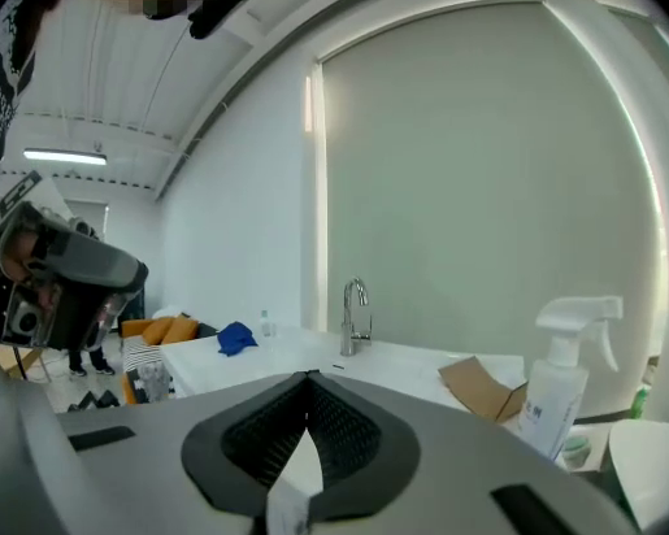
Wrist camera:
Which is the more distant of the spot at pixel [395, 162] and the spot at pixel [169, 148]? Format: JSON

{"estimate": "spot at pixel [169, 148]"}

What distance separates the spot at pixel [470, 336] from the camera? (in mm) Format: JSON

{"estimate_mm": 637}

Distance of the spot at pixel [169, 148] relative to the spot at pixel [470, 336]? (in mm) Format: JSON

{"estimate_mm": 3520}

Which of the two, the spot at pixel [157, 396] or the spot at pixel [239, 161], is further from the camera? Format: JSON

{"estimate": "spot at pixel [239, 161]"}

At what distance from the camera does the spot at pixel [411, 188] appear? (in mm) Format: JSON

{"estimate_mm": 771}

